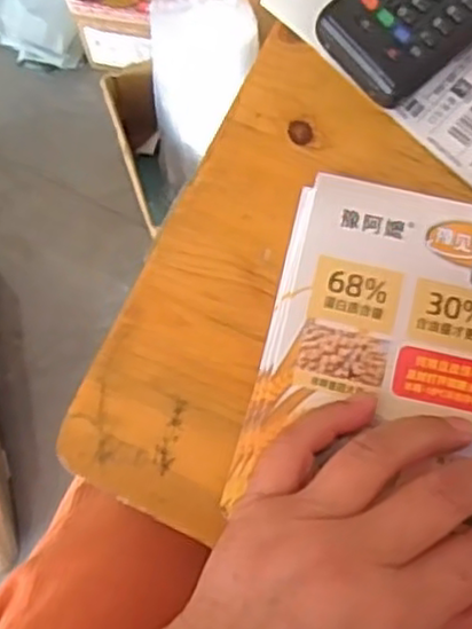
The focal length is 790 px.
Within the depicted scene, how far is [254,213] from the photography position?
0.334 metres

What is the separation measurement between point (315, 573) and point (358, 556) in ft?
0.049

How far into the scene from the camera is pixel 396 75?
320mm

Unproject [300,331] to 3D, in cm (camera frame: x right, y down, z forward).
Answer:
(2.6, 0.7, 31.3)

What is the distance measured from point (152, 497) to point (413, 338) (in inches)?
4.77

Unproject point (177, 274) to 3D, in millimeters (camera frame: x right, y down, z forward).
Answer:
(-24, -17, 328)

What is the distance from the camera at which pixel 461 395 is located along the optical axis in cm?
30.8

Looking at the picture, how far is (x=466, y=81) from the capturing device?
1.133ft

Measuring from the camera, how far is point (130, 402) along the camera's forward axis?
1.046 ft

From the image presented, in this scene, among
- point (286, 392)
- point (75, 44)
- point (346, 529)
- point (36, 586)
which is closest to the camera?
point (346, 529)

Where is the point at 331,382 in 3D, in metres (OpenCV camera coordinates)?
(0.038, 0.027, 0.309)

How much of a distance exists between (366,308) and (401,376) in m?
0.030

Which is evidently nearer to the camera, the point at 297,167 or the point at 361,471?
the point at 361,471

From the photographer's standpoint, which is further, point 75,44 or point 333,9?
point 75,44

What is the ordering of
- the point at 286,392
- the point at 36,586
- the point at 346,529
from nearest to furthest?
1. the point at 346,529
2. the point at 286,392
3. the point at 36,586

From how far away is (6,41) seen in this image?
0.911 m

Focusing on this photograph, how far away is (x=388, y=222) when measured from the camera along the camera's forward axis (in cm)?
32.1

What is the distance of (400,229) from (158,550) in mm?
166

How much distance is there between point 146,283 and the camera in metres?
0.327

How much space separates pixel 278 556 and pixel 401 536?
4.2cm

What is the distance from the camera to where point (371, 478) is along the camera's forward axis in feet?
0.886

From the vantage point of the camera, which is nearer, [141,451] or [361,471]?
[361,471]

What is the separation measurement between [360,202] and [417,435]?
101mm
